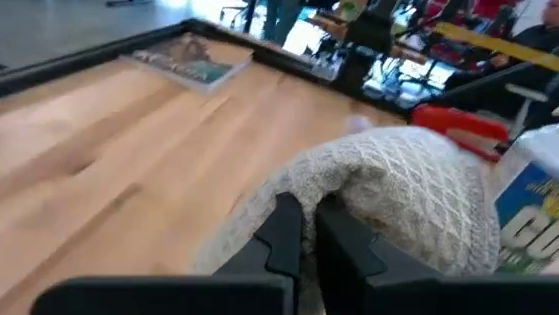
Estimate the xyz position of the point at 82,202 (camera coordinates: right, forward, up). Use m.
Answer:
(-0.165, 0.269, -0.038)

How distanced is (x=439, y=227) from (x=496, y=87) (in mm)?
665

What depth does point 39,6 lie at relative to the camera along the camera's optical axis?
110.04 inches

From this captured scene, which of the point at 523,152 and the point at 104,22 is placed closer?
the point at 523,152

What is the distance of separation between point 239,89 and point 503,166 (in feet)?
1.31

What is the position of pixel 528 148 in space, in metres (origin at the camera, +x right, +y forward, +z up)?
(0.161, 0.208, 0.006)

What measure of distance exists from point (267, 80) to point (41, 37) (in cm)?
254.4

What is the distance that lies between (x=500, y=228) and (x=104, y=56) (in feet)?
1.73

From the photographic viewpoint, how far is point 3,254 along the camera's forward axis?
21.7cm

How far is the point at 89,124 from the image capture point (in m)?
0.35

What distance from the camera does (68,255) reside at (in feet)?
0.75

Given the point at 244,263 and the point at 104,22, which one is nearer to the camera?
the point at 244,263

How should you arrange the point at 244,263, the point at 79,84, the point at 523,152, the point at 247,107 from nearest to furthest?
1. the point at 244,263
2. the point at 523,152
3. the point at 79,84
4. the point at 247,107

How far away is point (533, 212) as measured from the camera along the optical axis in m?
0.20

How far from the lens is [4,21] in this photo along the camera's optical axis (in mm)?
2382

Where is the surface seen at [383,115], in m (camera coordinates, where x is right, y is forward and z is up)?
(0.198, 0.619, 0.080)

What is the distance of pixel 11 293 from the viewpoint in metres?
0.20

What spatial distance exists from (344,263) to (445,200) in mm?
54

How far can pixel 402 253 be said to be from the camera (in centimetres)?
6.7

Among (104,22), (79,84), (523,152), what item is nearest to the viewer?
(523,152)

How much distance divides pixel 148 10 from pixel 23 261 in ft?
12.90

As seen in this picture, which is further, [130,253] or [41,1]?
[41,1]

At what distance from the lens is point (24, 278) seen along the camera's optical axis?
0.21 metres
